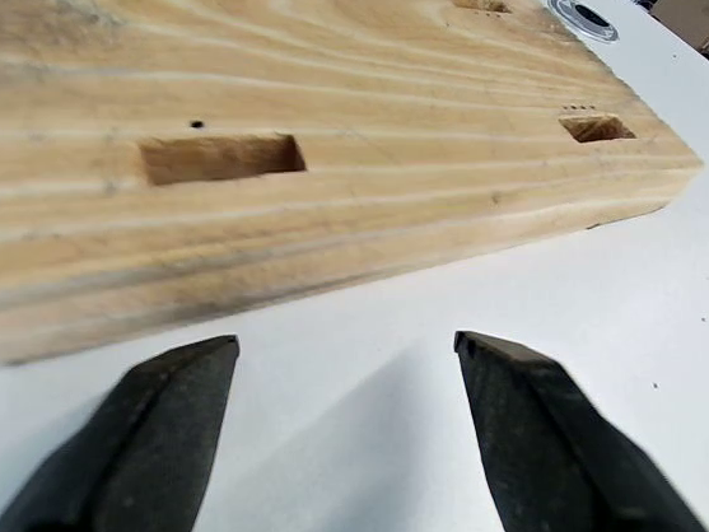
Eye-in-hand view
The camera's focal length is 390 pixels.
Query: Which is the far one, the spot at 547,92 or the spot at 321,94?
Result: the spot at 547,92
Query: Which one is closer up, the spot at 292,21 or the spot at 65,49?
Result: the spot at 65,49
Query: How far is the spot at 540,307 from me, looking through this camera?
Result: 150 millimeters
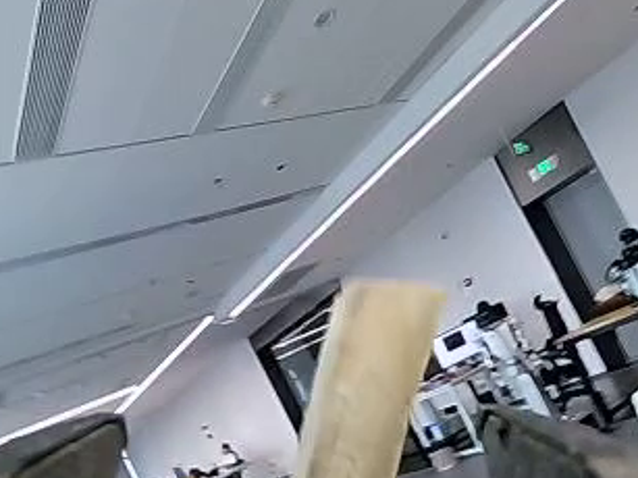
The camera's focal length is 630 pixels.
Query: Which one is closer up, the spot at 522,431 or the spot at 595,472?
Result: the spot at 595,472
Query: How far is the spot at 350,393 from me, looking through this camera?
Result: 101 millimeters
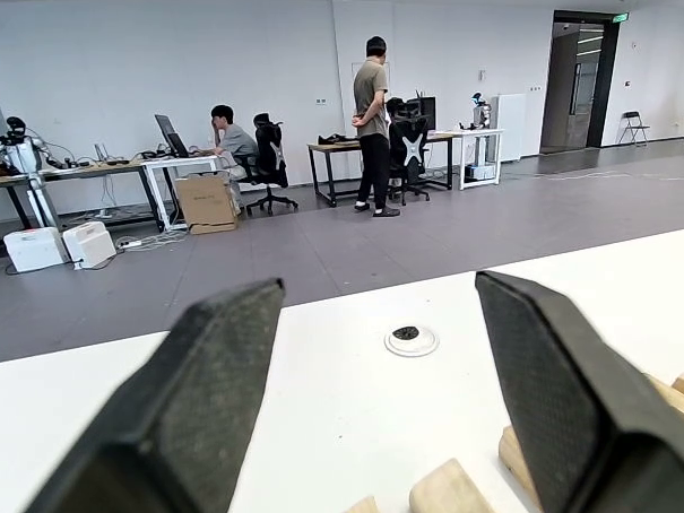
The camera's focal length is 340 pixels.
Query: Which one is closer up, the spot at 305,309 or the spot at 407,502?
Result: the spot at 407,502
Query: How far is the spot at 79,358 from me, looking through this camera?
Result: 403 millimeters
